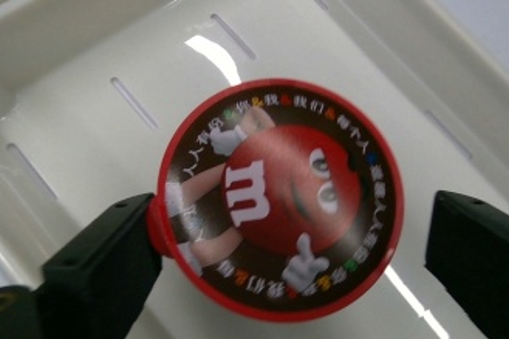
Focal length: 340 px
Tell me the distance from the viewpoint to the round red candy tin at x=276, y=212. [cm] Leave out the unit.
8.7
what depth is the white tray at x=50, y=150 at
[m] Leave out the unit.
0.155
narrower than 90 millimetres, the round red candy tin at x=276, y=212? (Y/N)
Y
